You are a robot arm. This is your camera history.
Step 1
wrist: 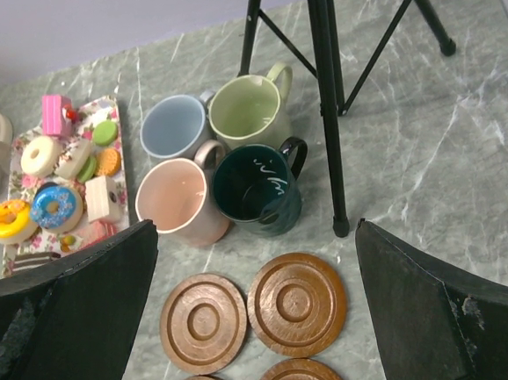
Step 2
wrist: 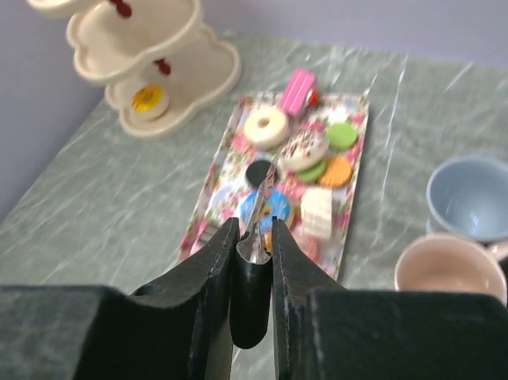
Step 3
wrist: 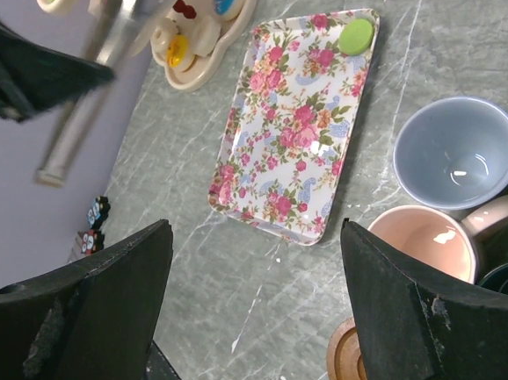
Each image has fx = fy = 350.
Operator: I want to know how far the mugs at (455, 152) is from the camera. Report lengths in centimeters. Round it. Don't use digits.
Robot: Thirty centimetres.
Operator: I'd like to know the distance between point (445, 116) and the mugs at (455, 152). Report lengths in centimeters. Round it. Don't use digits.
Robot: Five centimetres.
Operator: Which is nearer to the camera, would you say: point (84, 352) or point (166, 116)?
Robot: Point (84, 352).
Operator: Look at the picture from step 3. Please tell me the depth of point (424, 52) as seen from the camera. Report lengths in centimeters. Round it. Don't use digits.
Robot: Thirty-seven centimetres.
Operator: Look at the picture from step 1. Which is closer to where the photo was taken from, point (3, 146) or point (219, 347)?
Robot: Point (219, 347).
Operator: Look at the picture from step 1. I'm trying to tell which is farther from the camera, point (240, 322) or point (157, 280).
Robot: Point (157, 280).
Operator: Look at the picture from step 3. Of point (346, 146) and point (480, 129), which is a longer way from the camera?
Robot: Point (346, 146).
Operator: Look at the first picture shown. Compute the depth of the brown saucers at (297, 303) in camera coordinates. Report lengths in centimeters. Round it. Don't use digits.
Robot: Thirty-eight centimetres.
